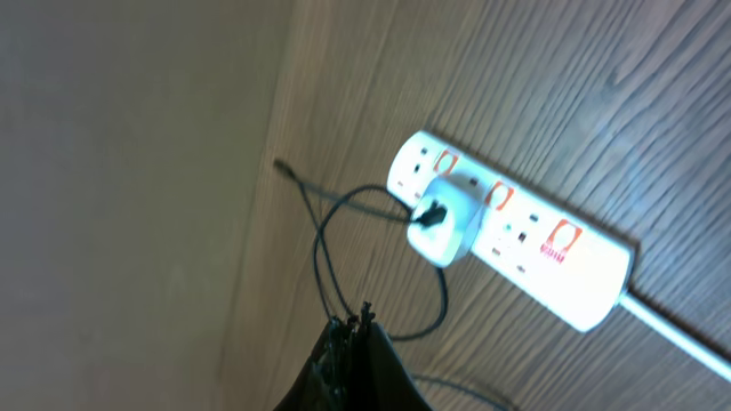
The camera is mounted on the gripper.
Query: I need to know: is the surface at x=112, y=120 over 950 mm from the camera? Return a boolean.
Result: False
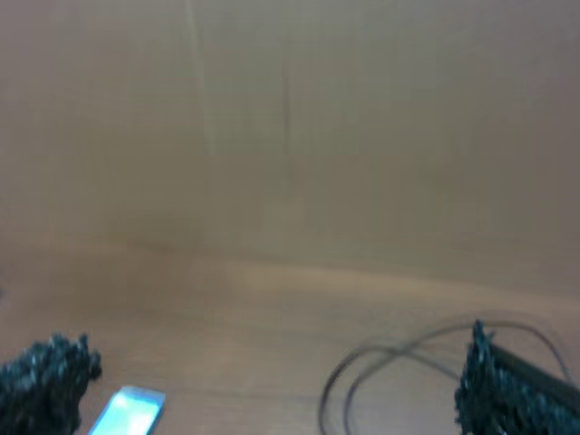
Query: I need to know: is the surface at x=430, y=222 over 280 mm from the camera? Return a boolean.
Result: True
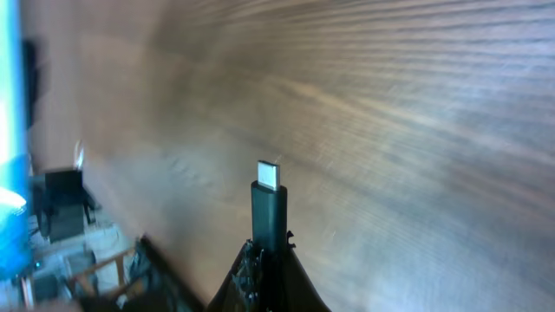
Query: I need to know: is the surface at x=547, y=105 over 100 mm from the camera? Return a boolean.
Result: True
